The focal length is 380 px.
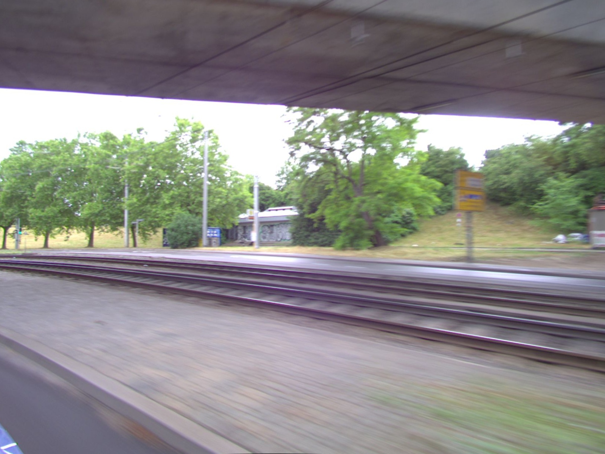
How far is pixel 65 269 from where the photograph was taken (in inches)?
661

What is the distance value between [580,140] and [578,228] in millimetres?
9155

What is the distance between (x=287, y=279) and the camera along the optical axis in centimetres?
1190

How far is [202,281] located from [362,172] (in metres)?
20.6

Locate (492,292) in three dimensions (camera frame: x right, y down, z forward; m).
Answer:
(4.60, 1.54, 9.51)

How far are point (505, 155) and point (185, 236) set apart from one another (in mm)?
34508

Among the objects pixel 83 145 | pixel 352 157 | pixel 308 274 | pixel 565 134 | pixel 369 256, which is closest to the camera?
pixel 308 274

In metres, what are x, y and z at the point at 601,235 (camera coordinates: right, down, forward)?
(20.58, 0.58, 27.58)

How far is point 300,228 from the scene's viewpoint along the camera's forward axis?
44212 millimetres

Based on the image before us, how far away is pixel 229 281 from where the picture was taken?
37.6 feet

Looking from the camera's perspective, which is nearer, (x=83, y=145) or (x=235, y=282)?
(x=235, y=282)

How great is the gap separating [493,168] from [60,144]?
56527 mm

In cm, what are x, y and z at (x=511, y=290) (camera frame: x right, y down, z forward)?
(509, 151, 961)

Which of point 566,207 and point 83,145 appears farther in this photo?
point 83,145

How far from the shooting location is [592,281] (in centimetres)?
1326

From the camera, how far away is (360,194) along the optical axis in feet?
97.2

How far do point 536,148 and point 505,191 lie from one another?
5656mm

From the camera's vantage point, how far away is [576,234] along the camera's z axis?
3523 centimetres

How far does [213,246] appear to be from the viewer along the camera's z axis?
3597 cm

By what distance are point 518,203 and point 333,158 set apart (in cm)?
2233

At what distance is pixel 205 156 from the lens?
36109mm

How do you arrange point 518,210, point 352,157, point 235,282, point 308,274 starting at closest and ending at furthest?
point 235,282
point 308,274
point 352,157
point 518,210

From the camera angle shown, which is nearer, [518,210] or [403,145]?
[403,145]
